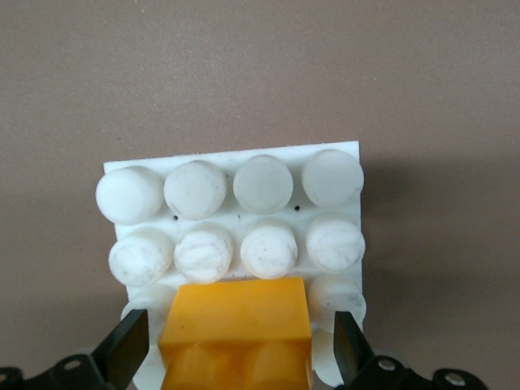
The yellow block closer than 90 millimetres to the fingertips? (Y/N) -> Y
